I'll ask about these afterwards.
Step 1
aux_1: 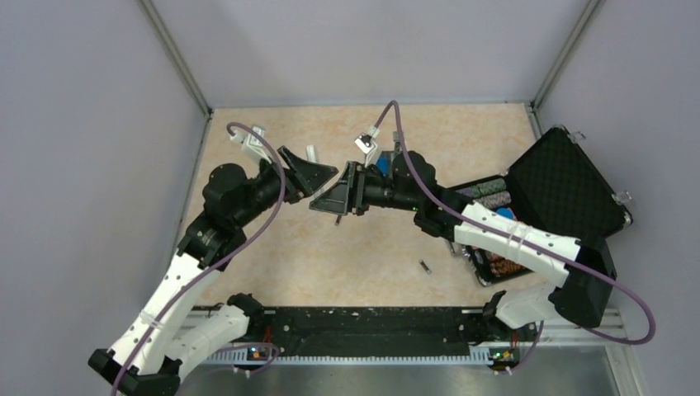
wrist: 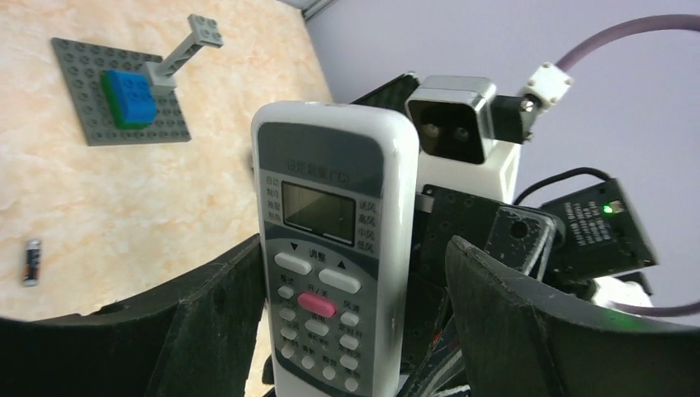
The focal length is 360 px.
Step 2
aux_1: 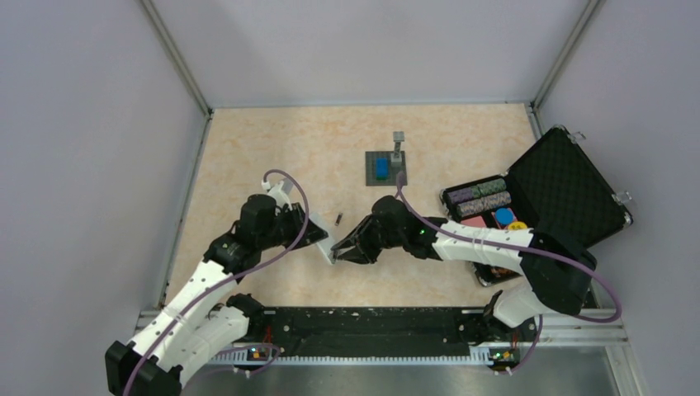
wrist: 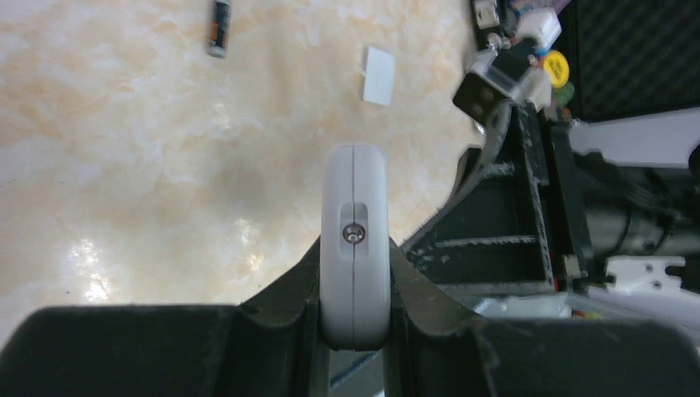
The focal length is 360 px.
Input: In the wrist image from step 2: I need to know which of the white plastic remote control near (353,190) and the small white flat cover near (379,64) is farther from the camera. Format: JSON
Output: {"estimate": "small white flat cover"}
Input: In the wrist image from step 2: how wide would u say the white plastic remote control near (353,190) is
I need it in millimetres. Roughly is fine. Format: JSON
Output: {"estimate_mm": 17}
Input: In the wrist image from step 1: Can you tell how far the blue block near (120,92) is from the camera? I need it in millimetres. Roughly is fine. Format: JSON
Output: {"estimate_mm": 406}
